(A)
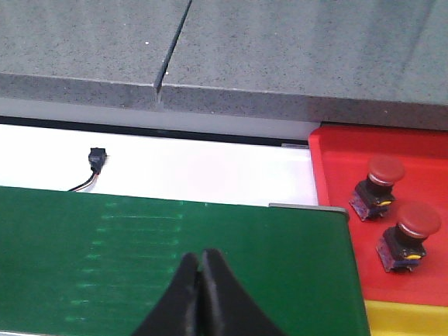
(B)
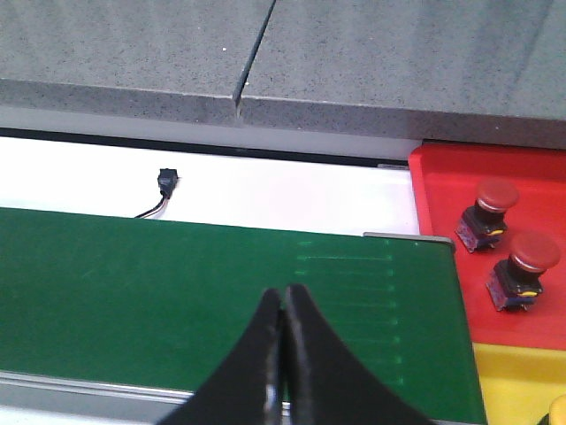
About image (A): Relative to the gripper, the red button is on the right.
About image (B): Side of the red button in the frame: right.
